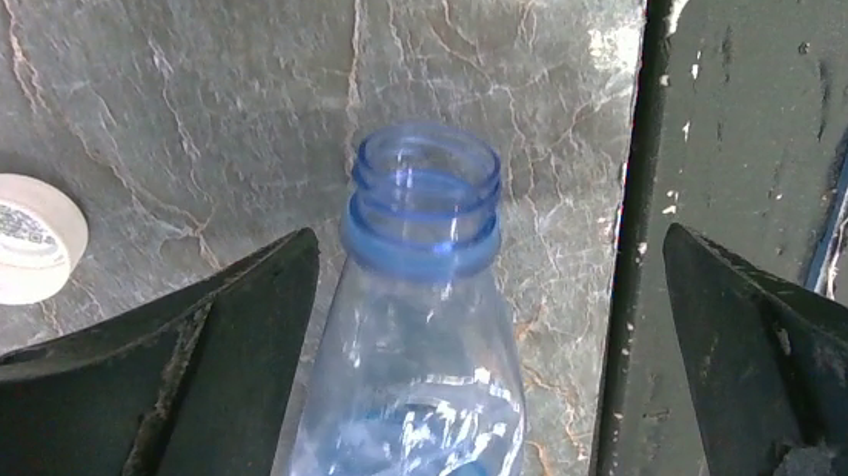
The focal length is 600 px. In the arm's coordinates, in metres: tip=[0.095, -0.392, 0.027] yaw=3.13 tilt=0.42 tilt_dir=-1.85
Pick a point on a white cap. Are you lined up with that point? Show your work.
White cap: pixel (31, 240)
Spot straight below the gripper: (486, 218)
Error right in the image ≈ -0.113 m
Error up in the image ≈ 0.002 m
Image right, in the arm's axes = (cos(yaw), sin(yaw)) = (cos(3.13), sin(3.13)) = (-1.000, 0.012)
Image up, in the arm's axes = (-sin(yaw), cos(yaw)) = (-0.012, -1.000)
Move = error right × image right + error up × image up = -0.113 × (-1.000, 0.012) + 0.002 × (-0.012, -1.000) = (0.113, -0.003) m
Target = tip + move = (0.095, -0.392) + (0.113, -0.003) = (0.208, -0.395) m
Length of the move = √(0.113² + (-0.003)²) = 0.113 m
Lined up (within 0.02 m)? 0.113 ≥ 0.02, so no
